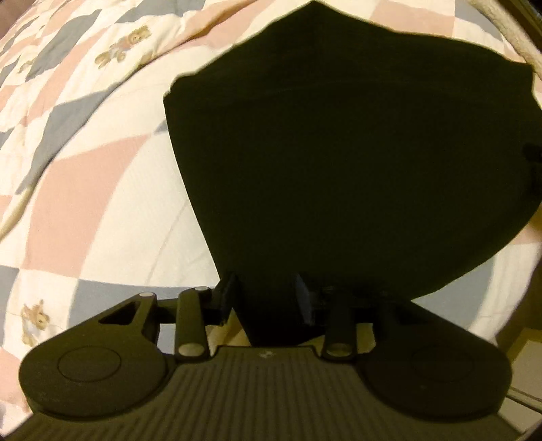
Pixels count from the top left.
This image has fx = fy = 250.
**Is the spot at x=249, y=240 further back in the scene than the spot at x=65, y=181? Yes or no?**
no

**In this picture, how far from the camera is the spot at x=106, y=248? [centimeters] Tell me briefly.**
17.8 cm or so.

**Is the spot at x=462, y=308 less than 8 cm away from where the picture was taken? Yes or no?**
no

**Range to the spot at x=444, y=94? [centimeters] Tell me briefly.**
Roughly 15.0 cm.

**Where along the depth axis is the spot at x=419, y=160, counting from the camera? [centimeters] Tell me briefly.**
Roughly 14.3 cm.

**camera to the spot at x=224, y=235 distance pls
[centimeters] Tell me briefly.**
Around 15.7 cm.

